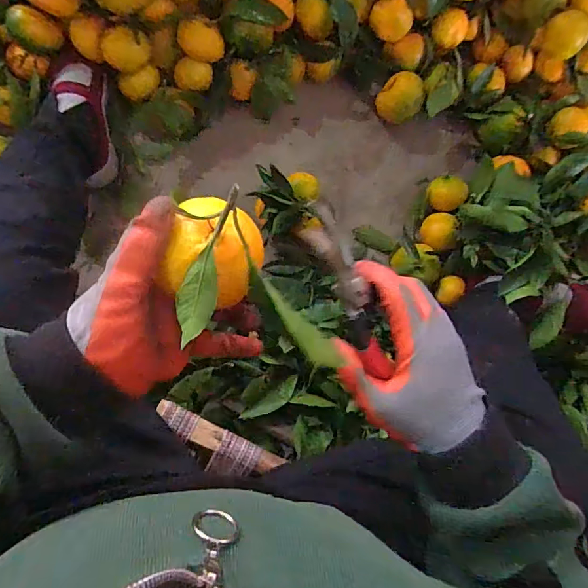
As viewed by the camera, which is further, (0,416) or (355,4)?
(355,4)

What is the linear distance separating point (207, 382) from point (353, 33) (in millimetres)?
602

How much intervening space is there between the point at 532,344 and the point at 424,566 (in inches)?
17.62

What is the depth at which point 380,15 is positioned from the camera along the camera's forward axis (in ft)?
2.146

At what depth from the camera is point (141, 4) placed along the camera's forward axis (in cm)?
55.9

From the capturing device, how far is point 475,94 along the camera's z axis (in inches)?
27.85

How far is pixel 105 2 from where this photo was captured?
541 millimetres

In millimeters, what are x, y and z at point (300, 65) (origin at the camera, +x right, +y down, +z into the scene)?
(11, -374, 684)

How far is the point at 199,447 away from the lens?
471 mm

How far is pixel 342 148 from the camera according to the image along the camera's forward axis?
73.7 cm

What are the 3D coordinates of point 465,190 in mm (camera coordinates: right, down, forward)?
(284, -171, 693)

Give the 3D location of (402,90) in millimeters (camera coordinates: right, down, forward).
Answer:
(174, -327, 673)

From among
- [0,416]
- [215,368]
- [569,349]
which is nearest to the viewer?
[0,416]

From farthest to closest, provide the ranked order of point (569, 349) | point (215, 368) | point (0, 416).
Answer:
1. point (569, 349)
2. point (215, 368)
3. point (0, 416)

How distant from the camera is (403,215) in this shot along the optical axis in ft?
2.404

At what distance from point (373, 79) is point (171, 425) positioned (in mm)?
637

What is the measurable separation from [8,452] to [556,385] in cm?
75.0

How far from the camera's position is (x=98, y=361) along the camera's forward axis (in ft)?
0.766

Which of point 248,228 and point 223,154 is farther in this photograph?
point 223,154

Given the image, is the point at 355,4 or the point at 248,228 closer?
the point at 248,228

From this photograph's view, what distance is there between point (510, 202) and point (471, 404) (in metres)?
0.494

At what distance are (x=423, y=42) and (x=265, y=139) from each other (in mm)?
301

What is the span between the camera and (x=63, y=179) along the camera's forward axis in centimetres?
51.7
